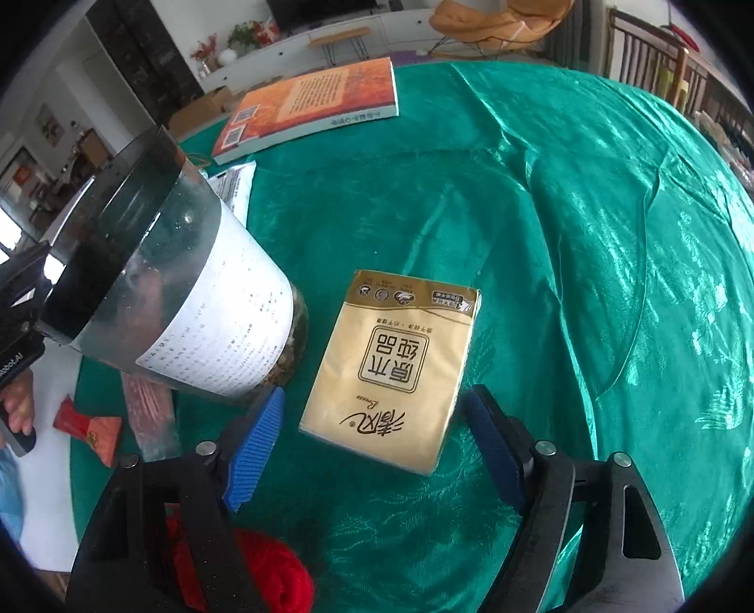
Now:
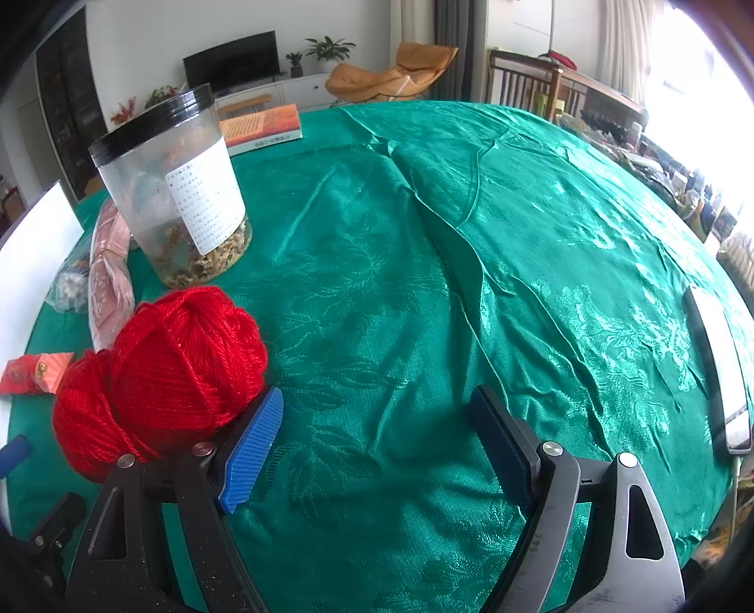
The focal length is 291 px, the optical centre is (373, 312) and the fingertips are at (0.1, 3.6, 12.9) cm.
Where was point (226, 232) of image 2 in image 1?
[266, 367]
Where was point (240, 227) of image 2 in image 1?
[287, 344]
